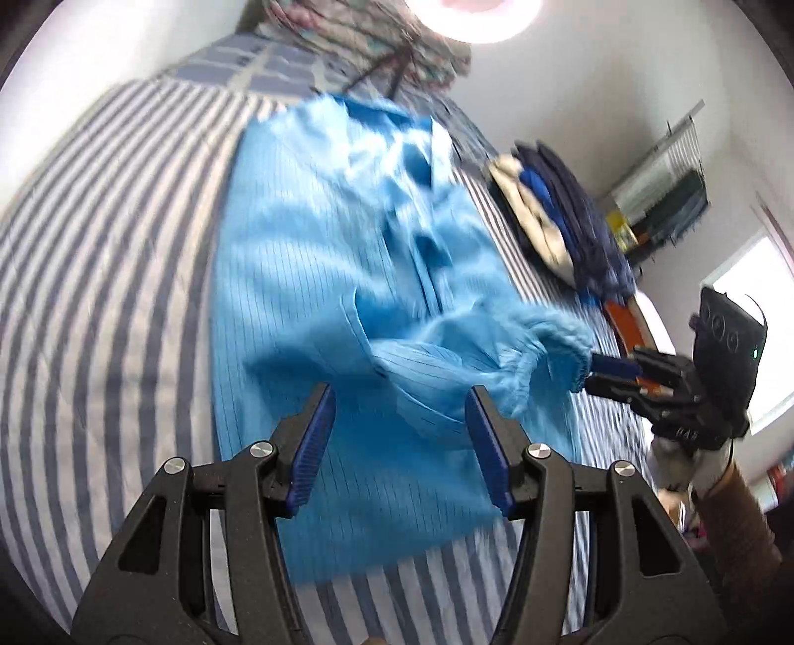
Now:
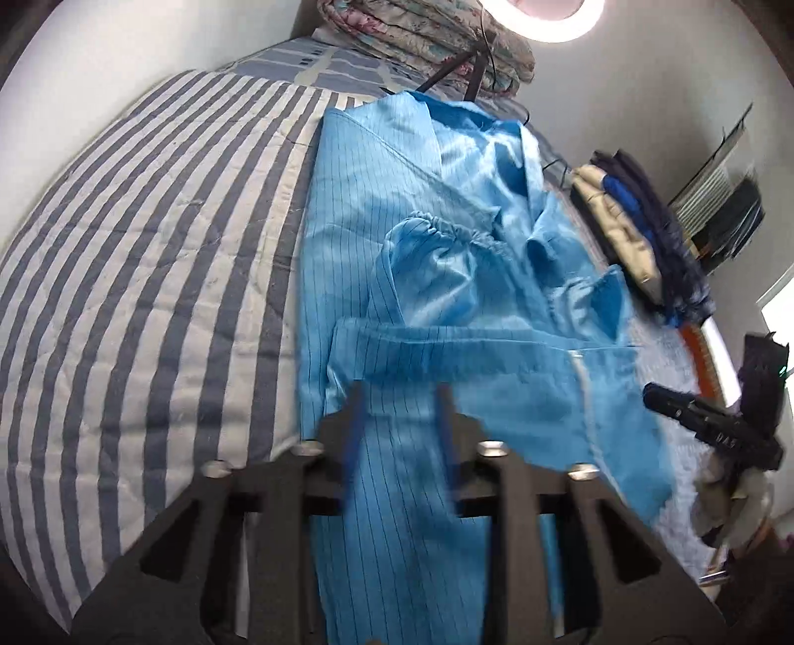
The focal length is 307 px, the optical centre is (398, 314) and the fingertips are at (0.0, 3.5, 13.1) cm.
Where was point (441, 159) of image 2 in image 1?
[348, 161]
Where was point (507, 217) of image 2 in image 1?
[403, 211]
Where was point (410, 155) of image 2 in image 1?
[318, 160]
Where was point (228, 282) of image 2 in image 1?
[160, 280]
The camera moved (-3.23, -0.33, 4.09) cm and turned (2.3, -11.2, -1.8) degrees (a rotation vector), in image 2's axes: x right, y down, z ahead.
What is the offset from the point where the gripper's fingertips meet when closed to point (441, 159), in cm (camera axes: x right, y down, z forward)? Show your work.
Match in image 1: (348, 161)
Lens distortion: too large to triangulate
Estimated depth ≈ 28.2 cm
Right of the camera ≈ 4.3 cm
Down from the camera ≈ -15.8 cm
From the fingertips = (right, down, depth) - fingertips = (4.3, -15.8, 28.2) - (0.0, 3.5, 13.1) = (4.3, -19.3, 15.1) cm
Between the fingers? no
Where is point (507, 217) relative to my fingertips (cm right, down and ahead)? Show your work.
Match in image 1: (403, 211)
Lens distortion: too large to triangulate
Estimated depth ≈ 25.7 cm
Right of the camera ≈ 9.9 cm
Down from the camera ≈ -8.9 cm
From the fingertips = (right, down, depth) - fingertips = (9.9, -8.9, 25.7) - (0.0, 3.5, 13.1) = (9.9, -12.4, 12.6) cm
Between the fingers? no
